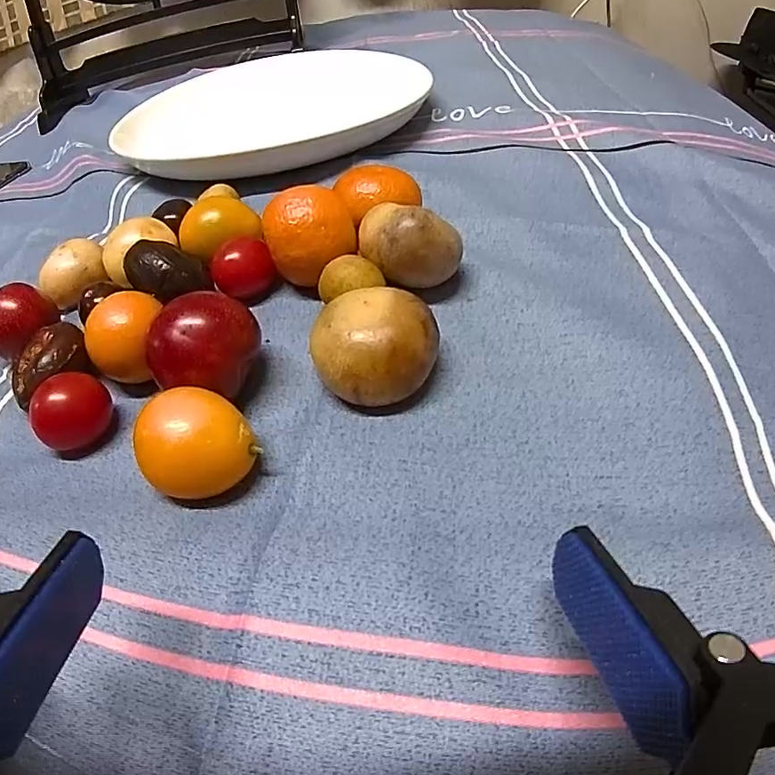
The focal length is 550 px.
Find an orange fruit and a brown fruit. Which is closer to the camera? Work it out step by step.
Orange fruit: at (308, 229), depth ≈ 22.3 cm
Brown fruit: at (372, 341), depth ≈ 17.6 cm
Compare the depths: 17.6 < 22.3
Closer to the camera: brown fruit
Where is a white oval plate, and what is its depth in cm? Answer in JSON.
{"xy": [279, 113], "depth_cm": 42.2}
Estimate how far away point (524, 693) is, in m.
0.106
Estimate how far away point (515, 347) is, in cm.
20.2
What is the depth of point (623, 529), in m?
0.137
